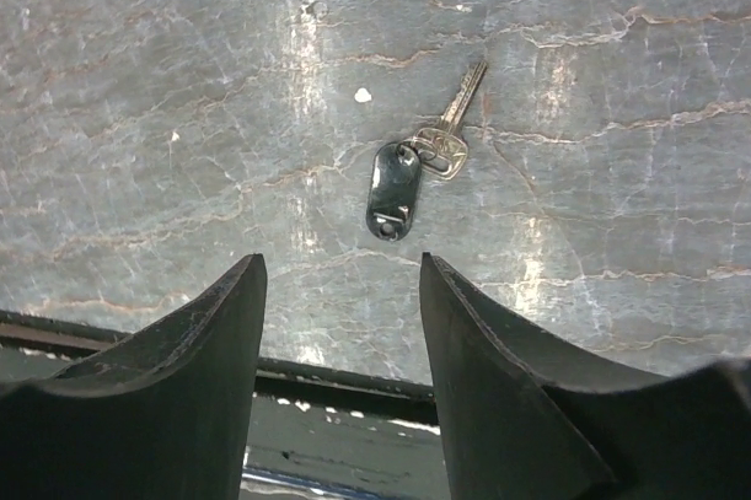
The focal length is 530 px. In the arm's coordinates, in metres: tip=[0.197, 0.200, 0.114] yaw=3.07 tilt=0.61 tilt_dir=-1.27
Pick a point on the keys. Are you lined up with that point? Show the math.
Keys: at (392, 191)
Spot straight below the gripper: (398, 176)
Error right in the picture ≈ -0.003 m
Error up in the picture ≈ -0.007 m
Picture right, in the arm's axes = (cos(yaw), sin(yaw)) = (cos(3.07), sin(3.07)) = (-0.997, 0.072)
Picture up, in the arm's axes = (-sin(yaw), cos(yaw)) = (-0.072, -0.997)
Move = error right * picture right + error up * picture up = -0.003 * (-0.997, 0.072) + (-0.007) * (-0.072, -0.997) = (0.003, 0.007) m
Goal = tip + move = (0.197, 0.200) + (0.003, 0.007) = (0.200, 0.207) m
Distance to move = sqrt(0.003^2 + 0.007^2) = 0.008 m
Lined up (within 0.02 m)? 0.008 < 0.02, so yes
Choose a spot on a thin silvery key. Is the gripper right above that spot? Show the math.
Thin silvery key: at (451, 125)
Spot straight below the gripper: (398, 176)
Error right in the picture ≈ 0.022 m
Error up in the picture ≈ 0.024 m
Picture right, in the arm's axes = (cos(yaw), sin(yaw)) = (cos(3.07), sin(3.07)) = (-0.997, 0.072)
Picture up, in the arm's axes = (-sin(yaw), cos(yaw)) = (-0.072, -0.997)
Move = error right * picture right + error up * picture up = 0.022 * (-0.997, 0.072) + 0.024 * (-0.072, -0.997) = (-0.024, -0.022) m
Goal = tip + move = (0.197, 0.200) + (-0.024, -0.022) = (0.173, 0.178) m
Distance to move = sqrt((-0.024)^2 + (-0.022)^2) = 0.033 m
Lined up (within 0.02 m)? 0.033 >= 0.02, so no
